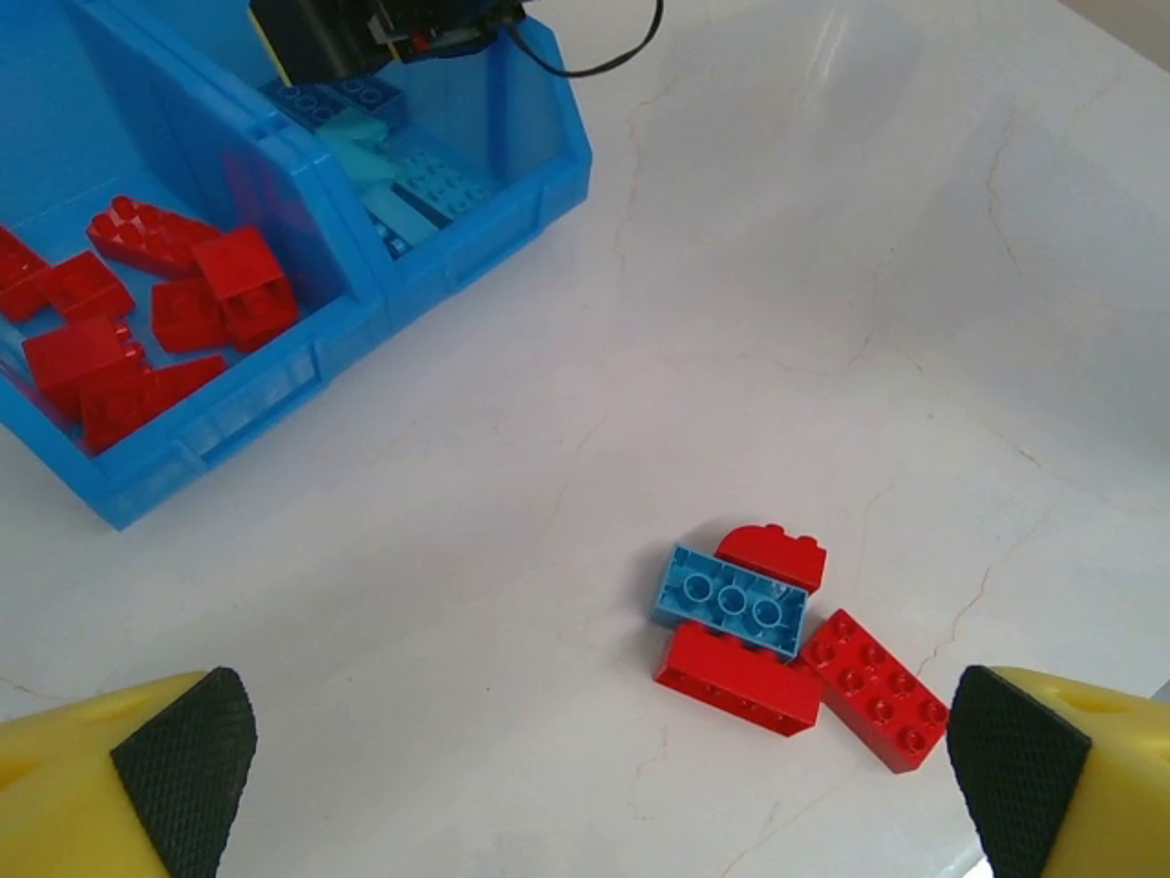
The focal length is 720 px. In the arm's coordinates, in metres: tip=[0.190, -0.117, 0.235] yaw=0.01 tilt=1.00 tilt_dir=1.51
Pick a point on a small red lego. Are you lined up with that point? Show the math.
Small red lego: pixel (880, 699)
Where the gripper would land if lowered vertically: (541, 822)
Error right in the picture ≈ 0.140 m
Error up in the picture ≈ 0.045 m
Picture right, in the arm's axes = (cos(yaw), sin(yaw)) = (cos(0.01), sin(0.01)) = (1.000, 0.010)
Picture up, in the arm's axes = (-sin(yaw), cos(yaw)) = (-0.010, 1.000)
Move = error right × picture right + error up × picture up = 0.140 × (1.000, 0.010) + 0.045 × (-0.010, 1.000) = (0.140, 0.046) m
Goal = tip + move = (0.190, -0.117) + (0.140, 0.046) = (0.330, -0.071) m
Distance to move = √(0.140² + 0.046²) = 0.147 m
Lined up (within 0.02 m)? 0.147 ≥ 0.02, so no
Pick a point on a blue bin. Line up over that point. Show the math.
Blue bin: pixel (156, 105)
Where the gripper would land if lowered vertically: (541, 822)
Error right in the picture ≈ -0.207 m
Error up in the picture ≈ 0.312 m
Picture right, in the arm's axes = (cos(yaw), sin(yaw)) = (cos(0.01), sin(0.01)) = (1.000, 0.010)
Picture up, in the arm's axes = (-sin(yaw), cos(yaw)) = (-0.010, 1.000)
Move = error right × picture right + error up × picture up = -0.207 × (1.000, 0.010) + 0.312 × (-0.010, 1.000) = (-0.210, 0.310) m
Goal = tip + move = (0.190, -0.117) + (-0.210, 0.310) = (-0.020, 0.193) m
Distance to move = √((-0.210)² + 0.310²) = 0.374 m
Lined up before moving (within 0.02 m)? 0.374 ≥ 0.02, so no
